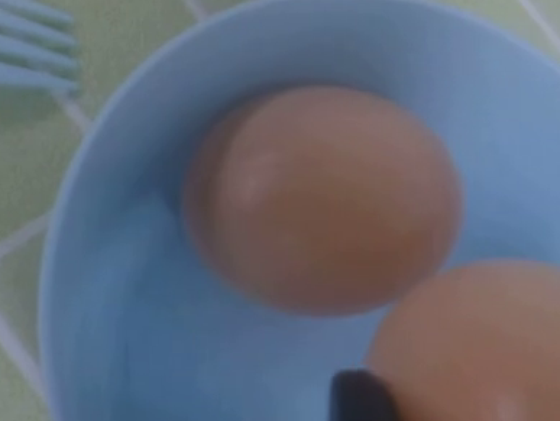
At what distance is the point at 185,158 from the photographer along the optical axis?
0.185 metres

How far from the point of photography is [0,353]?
169mm

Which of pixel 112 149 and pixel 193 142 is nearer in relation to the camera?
pixel 112 149

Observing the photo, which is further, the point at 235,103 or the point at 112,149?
the point at 235,103

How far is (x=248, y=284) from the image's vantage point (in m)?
0.172

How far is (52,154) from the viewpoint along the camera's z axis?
0.623 ft

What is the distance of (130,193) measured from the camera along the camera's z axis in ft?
0.575

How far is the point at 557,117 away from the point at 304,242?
0.069 meters

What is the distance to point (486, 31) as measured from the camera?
19.0 centimetres

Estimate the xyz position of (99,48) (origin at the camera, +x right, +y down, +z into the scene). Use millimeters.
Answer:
(-42, -38, 204)

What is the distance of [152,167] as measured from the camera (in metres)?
0.178

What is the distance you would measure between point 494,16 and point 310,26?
0.088 metres

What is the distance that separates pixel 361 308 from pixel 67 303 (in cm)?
6.1

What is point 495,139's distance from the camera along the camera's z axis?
20.4 cm

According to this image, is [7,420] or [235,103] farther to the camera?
[235,103]

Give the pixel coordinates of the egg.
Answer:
[530,420]

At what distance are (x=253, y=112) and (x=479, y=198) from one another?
63 millimetres

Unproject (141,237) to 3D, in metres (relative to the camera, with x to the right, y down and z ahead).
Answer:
(-0.029, 0.006, 0.183)
